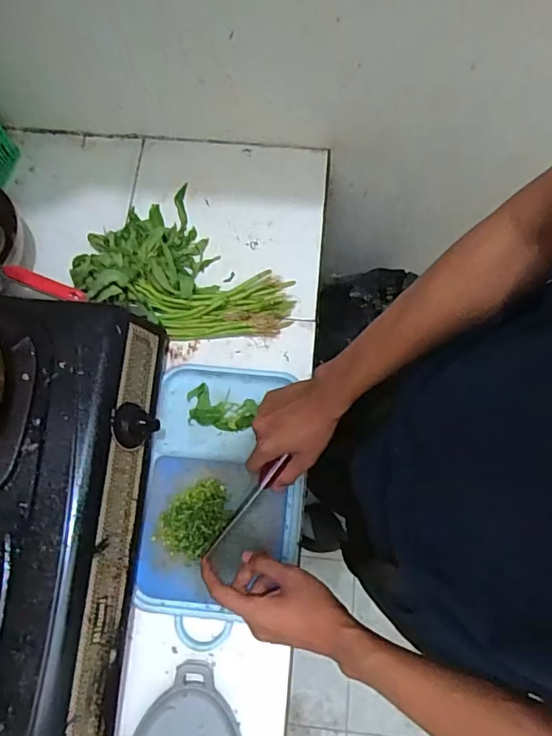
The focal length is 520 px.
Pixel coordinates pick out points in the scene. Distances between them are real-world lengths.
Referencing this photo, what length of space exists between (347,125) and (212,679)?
2.474 feet

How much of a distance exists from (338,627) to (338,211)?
0.72m

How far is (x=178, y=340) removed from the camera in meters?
0.73

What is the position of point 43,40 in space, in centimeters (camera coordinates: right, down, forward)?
(-31.4, -44.3, 70.7)

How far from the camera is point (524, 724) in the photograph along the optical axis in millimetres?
363

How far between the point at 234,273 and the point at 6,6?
440 mm

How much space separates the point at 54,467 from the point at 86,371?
0.363ft

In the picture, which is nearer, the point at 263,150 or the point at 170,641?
the point at 170,641

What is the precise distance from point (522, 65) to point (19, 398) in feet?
2.42

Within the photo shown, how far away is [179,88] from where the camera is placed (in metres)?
0.75

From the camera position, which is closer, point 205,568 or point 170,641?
point 205,568

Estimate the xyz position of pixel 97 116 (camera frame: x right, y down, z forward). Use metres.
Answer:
(-0.276, -0.389, 0.809)

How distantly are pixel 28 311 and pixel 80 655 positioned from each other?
1.240 feet

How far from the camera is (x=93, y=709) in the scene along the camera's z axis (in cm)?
53.0

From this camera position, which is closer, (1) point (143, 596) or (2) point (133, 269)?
(1) point (143, 596)

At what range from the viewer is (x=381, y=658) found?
447mm

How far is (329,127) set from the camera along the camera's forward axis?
77.8cm

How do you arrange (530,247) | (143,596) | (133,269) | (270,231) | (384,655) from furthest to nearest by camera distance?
(270,231) → (133,269) → (143,596) → (384,655) → (530,247)

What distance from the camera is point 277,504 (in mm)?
637

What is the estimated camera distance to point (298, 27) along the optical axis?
637 millimetres

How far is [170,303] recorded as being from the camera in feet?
2.34

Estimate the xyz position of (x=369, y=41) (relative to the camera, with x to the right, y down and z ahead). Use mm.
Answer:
(114, -400, 640)

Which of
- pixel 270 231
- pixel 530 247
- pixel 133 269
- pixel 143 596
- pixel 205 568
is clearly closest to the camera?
pixel 530 247
